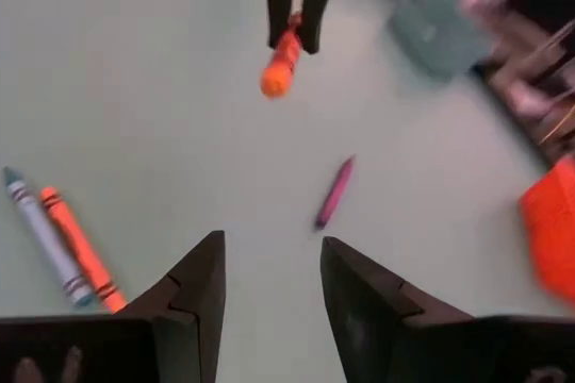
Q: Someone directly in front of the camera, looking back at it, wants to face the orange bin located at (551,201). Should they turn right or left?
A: left
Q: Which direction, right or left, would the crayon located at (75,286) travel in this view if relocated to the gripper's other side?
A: right
